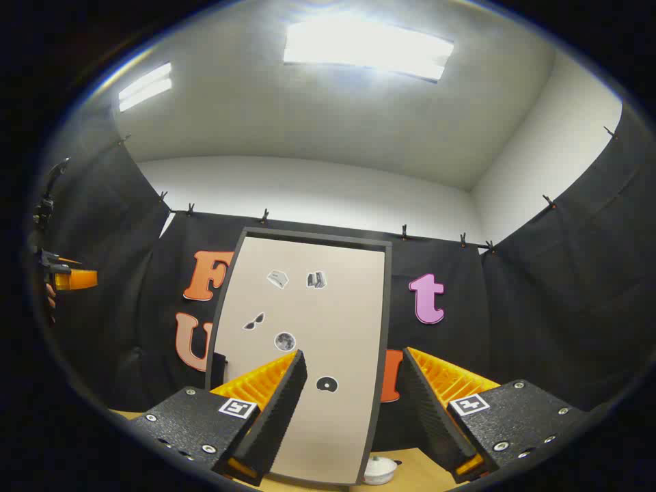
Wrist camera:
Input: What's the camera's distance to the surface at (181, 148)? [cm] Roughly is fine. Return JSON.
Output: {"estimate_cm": 182}
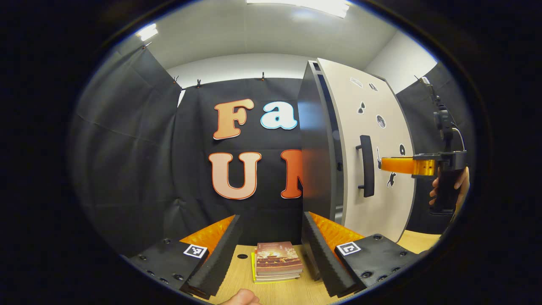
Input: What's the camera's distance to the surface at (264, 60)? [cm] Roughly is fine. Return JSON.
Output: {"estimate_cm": 159}
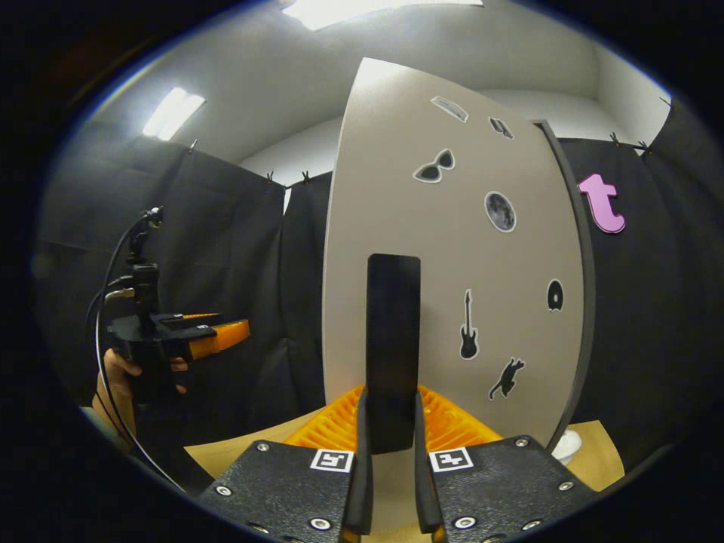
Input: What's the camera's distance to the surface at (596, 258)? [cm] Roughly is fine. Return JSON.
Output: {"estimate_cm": 46}
